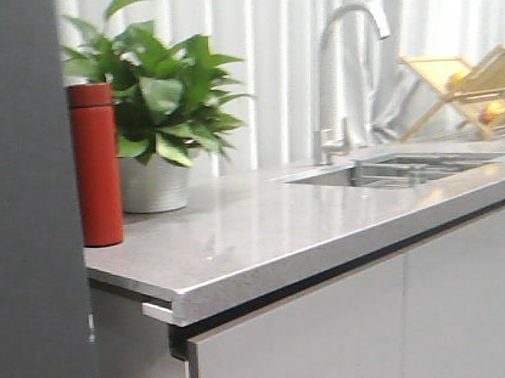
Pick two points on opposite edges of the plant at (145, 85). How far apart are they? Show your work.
Real span ≈ 31.9 cm
Edge pixels: (80, 47), (225, 132)
Apparent span = √((225 − 80)² + (132 − 47)²) = 168 px
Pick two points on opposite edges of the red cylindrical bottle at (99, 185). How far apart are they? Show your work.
Real span ≈ 22.9 cm
Edge pixels: (88, 84), (106, 244)
Apparent span = √((106 − 88)² + (244 − 84)²) = 161 px
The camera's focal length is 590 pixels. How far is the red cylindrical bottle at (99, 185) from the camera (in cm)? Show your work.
Depth = focal length × real span ÷ apparent span = 590 × 22.9 ÷ 161 = 83.9 cm
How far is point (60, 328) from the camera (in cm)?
56.2
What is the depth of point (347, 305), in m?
0.891
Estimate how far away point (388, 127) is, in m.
2.115
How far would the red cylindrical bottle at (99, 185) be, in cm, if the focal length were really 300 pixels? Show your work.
Depth = focal length × real span ÷ apparent span = 300 × 22.9 ÷ 161 = 42.7 cm
